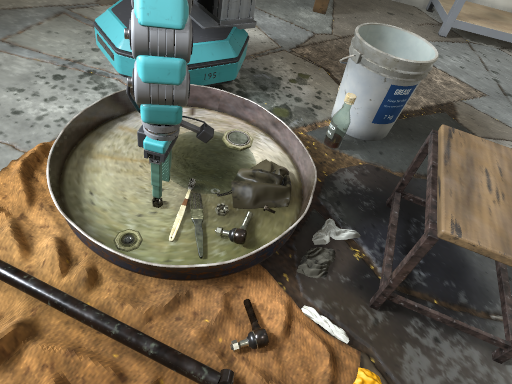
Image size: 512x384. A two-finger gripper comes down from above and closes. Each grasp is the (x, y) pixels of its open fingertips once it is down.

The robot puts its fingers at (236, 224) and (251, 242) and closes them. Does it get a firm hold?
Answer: Yes

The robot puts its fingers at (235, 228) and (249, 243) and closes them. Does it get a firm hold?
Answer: Yes

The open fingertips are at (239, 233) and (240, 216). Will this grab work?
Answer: No

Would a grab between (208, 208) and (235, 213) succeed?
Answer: Yes

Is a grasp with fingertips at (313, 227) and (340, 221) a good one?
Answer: No

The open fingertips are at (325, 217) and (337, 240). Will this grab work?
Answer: Yes

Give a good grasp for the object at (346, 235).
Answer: [[325, 218], [338, 240]]

